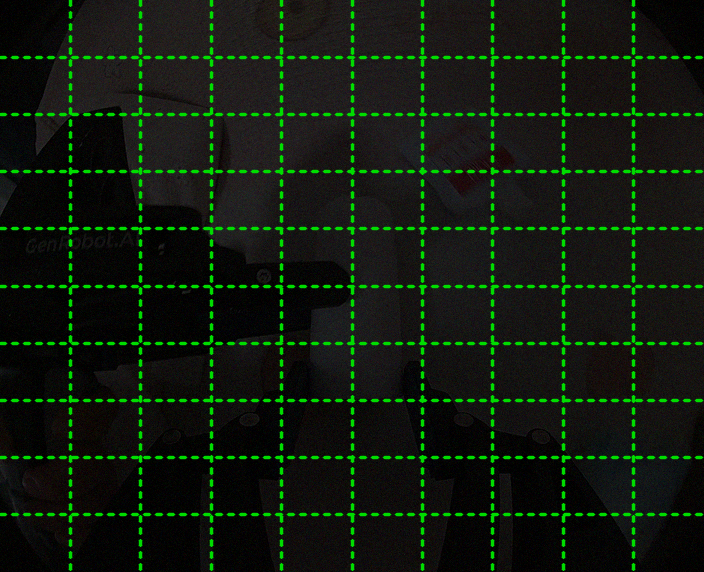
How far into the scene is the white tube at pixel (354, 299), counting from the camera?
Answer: 11.9 centimetres
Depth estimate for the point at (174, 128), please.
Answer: 21.4 centimetres
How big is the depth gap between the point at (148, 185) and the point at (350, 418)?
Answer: 8.3 centimetres
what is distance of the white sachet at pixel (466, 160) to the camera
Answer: 14.3 centimetres
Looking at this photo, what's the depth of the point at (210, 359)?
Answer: 18.2 centimetres
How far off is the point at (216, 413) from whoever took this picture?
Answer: 16.2 centimetres
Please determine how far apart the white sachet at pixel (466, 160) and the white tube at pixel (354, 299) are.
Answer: 11.4 centimetres
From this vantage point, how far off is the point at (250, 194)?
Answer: 23.0 centimetres
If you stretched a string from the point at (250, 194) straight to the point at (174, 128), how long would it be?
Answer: 13.5 centimetres
